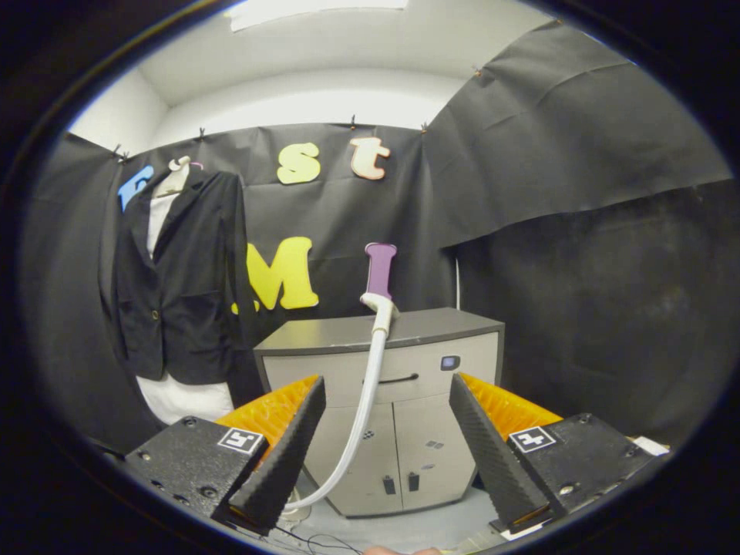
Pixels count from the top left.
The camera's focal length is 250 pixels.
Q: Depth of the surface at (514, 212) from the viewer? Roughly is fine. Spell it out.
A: Sixty-one centimetres.
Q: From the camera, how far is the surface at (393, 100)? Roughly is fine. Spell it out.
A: One hundred thirteen centimetres.
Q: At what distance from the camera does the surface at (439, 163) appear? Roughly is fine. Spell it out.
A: One hundred centimetres.
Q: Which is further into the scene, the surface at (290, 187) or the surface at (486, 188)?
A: The surface at (290, 187).
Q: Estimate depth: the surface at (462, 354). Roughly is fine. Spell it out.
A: Forty-eight centimetres.
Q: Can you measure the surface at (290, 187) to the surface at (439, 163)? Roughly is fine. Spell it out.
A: Sixty-seven centimetres.
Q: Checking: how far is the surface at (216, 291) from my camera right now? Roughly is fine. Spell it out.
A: Forty-eight centimetres.
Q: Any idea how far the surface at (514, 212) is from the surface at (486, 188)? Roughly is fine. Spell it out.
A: Seventeen centimetres.
